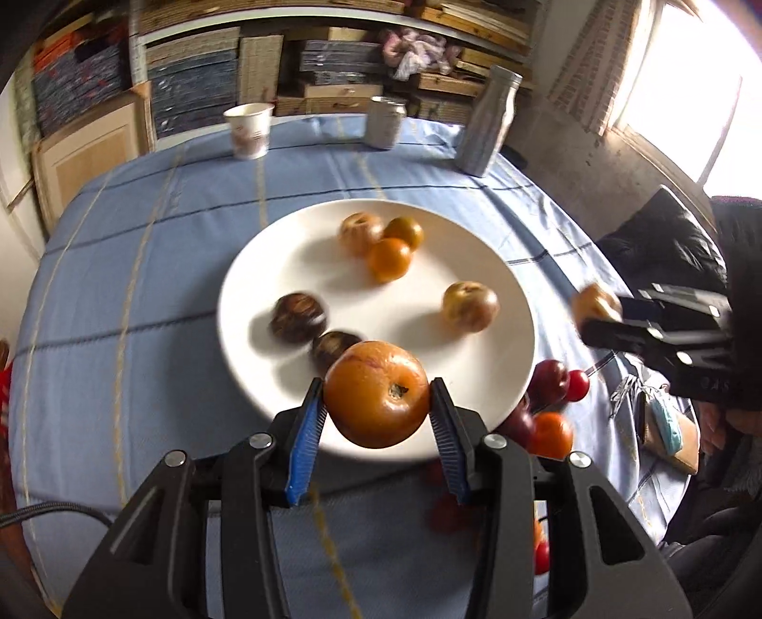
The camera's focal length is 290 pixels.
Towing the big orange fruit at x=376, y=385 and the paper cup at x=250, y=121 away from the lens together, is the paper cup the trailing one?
no
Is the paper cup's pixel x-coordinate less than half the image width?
yes
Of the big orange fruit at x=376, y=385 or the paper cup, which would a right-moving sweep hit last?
the big orange fruit
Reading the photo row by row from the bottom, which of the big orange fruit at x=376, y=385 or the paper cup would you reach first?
the big orange fruit
